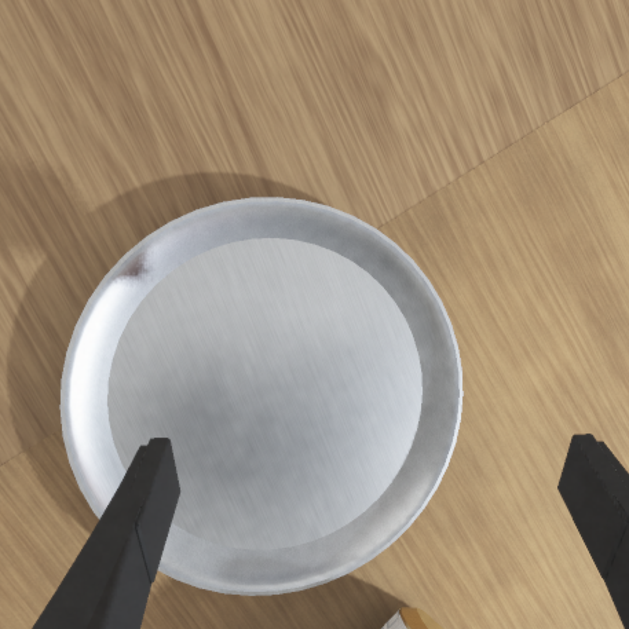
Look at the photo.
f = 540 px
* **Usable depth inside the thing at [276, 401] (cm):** 0.7 centimetres
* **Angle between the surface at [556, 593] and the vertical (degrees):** 90 deg
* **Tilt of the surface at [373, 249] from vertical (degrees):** 58 deg
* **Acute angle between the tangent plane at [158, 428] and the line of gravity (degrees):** 90 deg
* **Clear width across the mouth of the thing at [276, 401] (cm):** 13.3 centimetres
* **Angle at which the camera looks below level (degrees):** 79 deg
